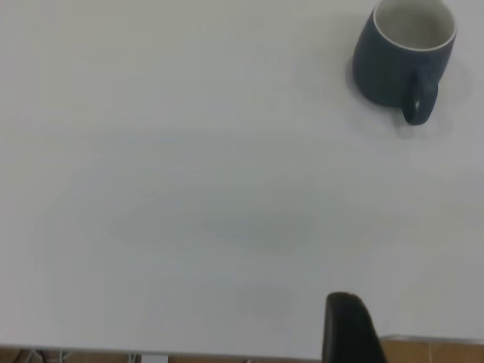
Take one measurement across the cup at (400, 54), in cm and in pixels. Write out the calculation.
Physical size ≈ 8.9 cm
Endpoints: (358, 41), (445, 68)
Size in pixels = √((445 - 358)² + (68 - 41)²) = 91 px
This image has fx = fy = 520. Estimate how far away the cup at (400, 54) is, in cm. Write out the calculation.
Distance from the camera = focal length · physical size / size in pixels = 520 · 8.9 / 91 = 50.9 cm
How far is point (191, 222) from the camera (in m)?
0.504
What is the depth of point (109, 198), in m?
0.515
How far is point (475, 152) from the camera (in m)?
0.535
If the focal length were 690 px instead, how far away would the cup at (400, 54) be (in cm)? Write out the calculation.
Distance from the camera = focal length · physical size / size in pixels = 690 · 8.9 / 91 = 67.5 cm
